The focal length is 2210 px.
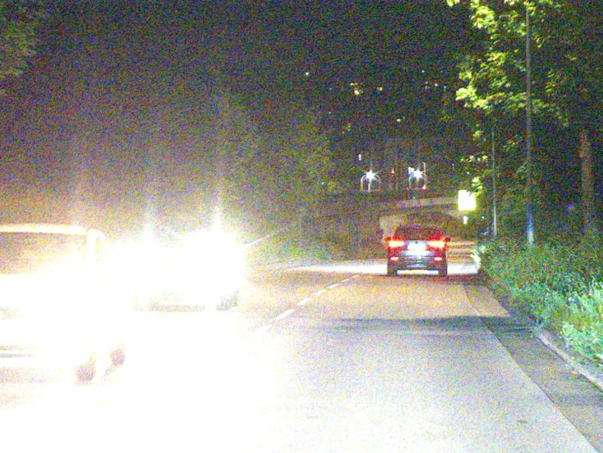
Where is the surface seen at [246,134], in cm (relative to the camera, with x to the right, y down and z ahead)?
(-173, -285, 6980)

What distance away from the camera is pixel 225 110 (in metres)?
69.5

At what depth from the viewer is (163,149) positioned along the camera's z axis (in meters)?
69.4

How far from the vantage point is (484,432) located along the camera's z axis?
16.4m

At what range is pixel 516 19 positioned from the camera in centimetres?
5180

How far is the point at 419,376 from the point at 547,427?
5309mm

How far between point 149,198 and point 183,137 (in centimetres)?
214

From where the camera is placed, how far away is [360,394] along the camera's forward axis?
19827 millimetres

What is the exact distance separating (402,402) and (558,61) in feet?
108

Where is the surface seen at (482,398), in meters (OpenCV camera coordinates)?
(1.59, 1.50, 19.40)

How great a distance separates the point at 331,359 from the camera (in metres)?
24.8

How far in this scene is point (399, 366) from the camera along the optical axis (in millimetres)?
23663

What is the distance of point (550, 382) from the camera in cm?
2112

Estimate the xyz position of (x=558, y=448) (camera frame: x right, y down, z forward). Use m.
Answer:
(1.77, 1.52, 15.16)

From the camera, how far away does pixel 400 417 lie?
692 inches
